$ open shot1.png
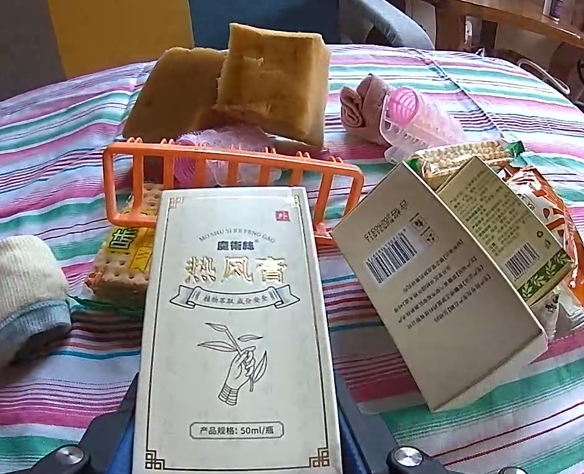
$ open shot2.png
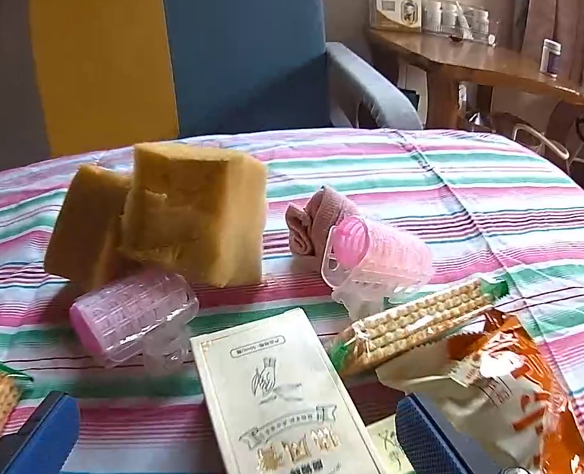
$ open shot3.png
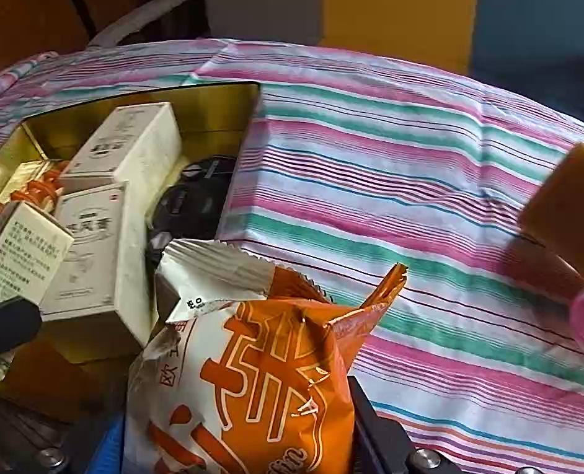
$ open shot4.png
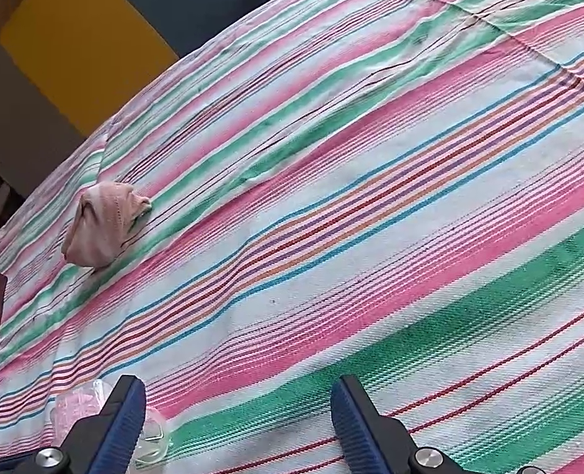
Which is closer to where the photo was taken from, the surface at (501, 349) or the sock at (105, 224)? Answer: The surface at (501, 349).
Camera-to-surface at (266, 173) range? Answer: 20.8 cm.
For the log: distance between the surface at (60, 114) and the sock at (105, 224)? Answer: 93.8 cm.
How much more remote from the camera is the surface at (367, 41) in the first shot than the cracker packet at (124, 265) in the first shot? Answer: 98.3 cm.
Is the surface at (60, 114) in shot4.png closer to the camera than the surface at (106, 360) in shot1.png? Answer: Nope.
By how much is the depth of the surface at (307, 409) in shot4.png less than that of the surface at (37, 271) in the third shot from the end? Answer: 13.4 cm.
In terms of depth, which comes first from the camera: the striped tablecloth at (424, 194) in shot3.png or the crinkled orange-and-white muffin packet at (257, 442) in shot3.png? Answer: The crinkled orange-and-white muffin packet.
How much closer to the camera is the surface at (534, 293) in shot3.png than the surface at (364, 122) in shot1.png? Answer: 6.6 cm.
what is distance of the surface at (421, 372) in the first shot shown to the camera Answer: 12.6 cm.
